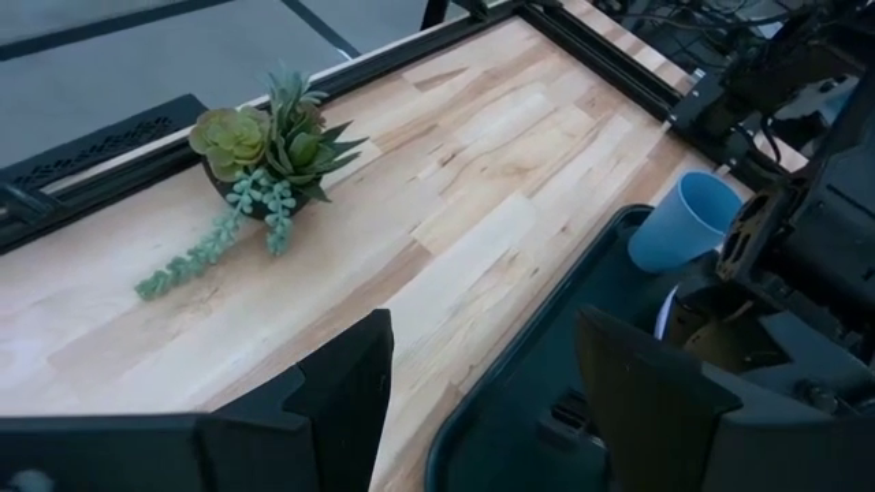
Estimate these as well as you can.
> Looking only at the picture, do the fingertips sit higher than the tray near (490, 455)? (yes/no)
yes
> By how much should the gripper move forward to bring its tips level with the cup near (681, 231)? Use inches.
approx. 13.1 in
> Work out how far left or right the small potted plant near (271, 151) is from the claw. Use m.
0.147 m left
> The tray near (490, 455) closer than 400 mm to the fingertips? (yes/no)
yes
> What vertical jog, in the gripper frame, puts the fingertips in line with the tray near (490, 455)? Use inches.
8.9 in down
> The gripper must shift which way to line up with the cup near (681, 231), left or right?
right
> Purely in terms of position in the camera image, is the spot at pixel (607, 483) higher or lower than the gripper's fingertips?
lower
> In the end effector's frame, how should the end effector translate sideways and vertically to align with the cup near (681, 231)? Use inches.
9.2 in right, 3.1 in down
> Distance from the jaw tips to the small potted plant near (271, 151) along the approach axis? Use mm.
approx. 262 mm
